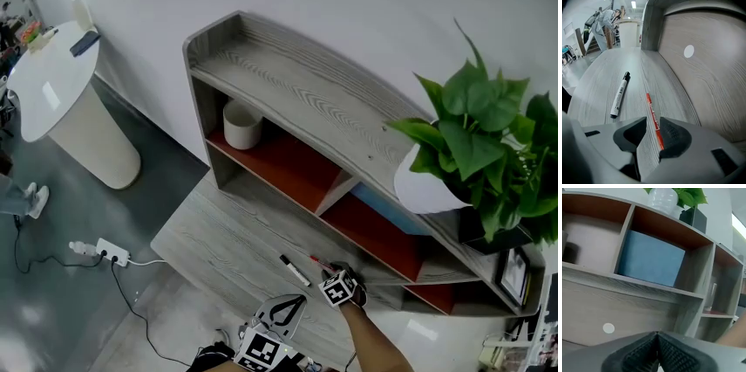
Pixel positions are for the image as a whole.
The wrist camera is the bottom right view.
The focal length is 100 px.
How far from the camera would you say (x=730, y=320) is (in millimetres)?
378

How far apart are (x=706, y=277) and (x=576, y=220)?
1.835 ft

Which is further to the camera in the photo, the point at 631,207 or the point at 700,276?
the point at 700,276

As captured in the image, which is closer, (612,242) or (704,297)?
(704,297)

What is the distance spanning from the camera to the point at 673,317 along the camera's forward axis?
0.42 meters

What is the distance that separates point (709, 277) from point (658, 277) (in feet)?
0.59

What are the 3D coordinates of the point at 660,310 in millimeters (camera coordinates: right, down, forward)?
(30, 134, 406)

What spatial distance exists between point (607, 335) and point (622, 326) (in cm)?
8.0

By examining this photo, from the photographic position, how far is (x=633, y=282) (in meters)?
0.24

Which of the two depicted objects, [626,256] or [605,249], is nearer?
[626,256]

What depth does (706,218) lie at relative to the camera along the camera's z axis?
0.34 m

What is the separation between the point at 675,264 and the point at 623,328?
339mm

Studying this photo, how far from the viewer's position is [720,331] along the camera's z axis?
409 millimetres

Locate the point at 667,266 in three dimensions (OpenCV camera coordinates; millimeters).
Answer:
(47, -48, 338)

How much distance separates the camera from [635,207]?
23.8 cm

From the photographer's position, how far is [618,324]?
1.187ft

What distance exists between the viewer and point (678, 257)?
0.34m
